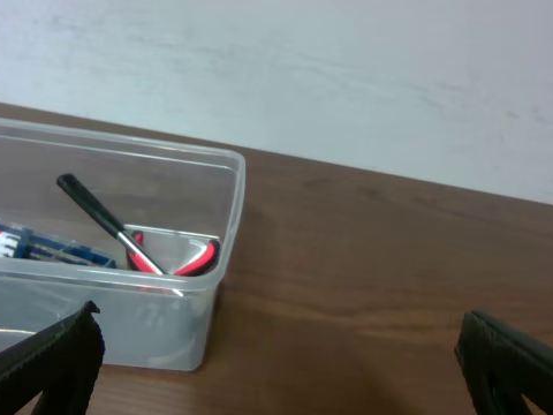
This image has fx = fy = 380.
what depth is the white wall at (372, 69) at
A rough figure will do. It's about 0.51 m away.
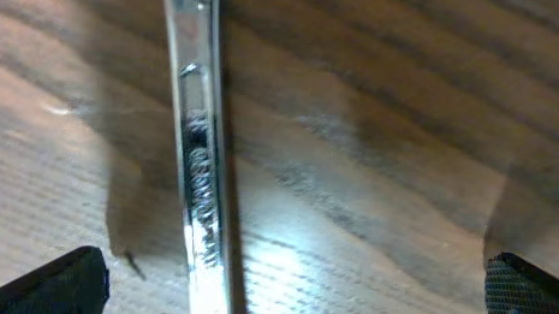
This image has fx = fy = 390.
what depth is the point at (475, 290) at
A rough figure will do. It's about 0.11 m away.
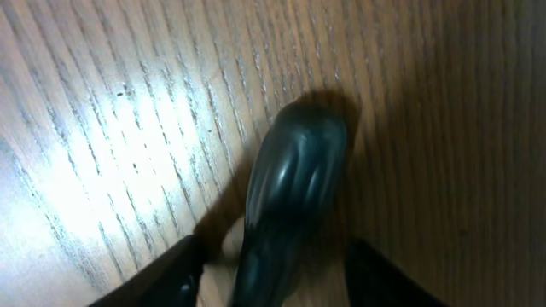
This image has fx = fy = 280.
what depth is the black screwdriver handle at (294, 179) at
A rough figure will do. It's about 0.07 m away.
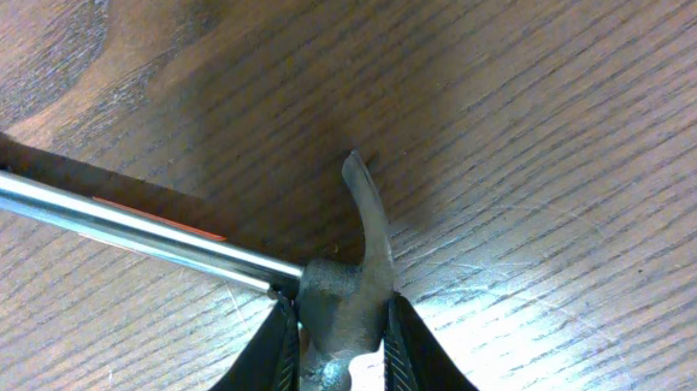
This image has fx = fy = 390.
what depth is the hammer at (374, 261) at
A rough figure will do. It's about 0.09 m away.
